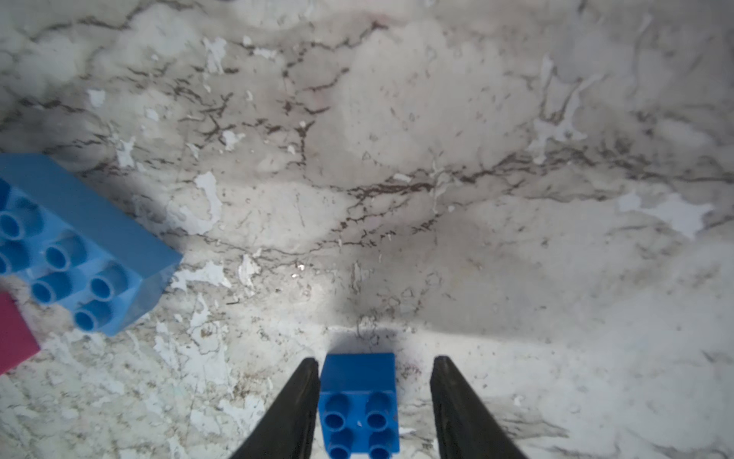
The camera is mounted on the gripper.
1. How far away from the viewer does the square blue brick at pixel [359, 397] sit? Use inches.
approx. 3.9 inches
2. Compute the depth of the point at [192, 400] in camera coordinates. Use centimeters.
approx. 13.1 centimeters
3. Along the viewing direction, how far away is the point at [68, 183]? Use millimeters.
approx. 98 millimeters
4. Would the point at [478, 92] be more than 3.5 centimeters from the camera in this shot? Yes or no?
yes
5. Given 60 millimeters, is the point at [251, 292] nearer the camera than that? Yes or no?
no
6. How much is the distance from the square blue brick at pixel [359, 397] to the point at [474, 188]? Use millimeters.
approx. 86 millimeters
